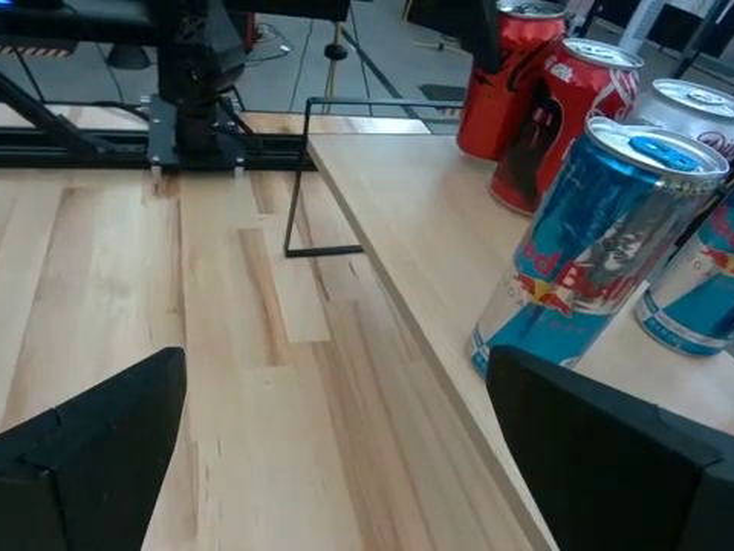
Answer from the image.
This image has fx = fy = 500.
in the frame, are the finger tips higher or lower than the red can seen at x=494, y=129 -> Lower
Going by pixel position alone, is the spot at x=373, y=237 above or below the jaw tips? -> Above
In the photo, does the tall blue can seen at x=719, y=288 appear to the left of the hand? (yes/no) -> No
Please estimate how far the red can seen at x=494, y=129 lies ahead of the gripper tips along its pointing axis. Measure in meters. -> 0.348
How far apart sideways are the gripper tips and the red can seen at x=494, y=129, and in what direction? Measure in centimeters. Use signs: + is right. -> 16.0
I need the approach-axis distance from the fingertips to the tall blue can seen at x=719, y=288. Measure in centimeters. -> 16.1
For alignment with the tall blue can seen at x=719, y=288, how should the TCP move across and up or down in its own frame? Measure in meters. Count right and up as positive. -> [0.227, -0.047]
